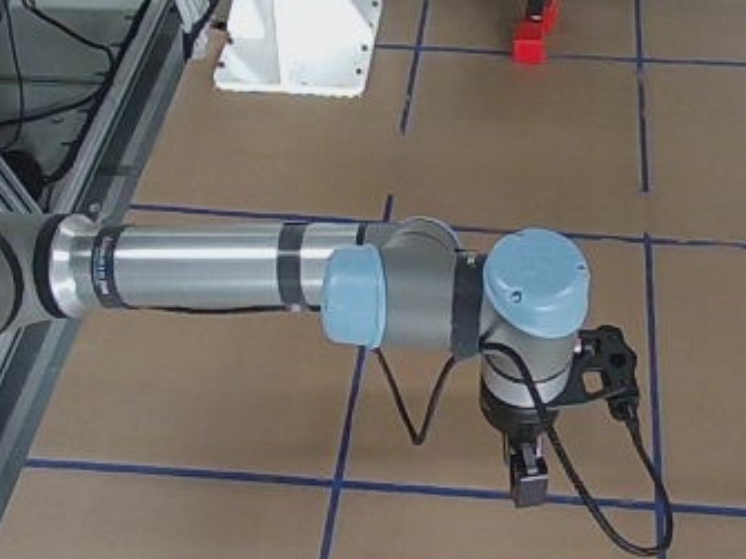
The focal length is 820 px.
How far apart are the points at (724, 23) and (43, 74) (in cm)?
201.9
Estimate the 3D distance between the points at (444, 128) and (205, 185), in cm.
39.3
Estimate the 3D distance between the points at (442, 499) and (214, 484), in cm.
28.5
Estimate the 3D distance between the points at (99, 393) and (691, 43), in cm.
112.7
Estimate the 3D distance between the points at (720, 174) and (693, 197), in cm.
6.7
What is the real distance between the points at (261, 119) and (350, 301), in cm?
88.5
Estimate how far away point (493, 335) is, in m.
0.59
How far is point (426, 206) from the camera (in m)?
1.27
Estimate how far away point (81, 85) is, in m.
2.45
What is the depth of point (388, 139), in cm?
135.2
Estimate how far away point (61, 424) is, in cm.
106.6
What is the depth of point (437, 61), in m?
1.46
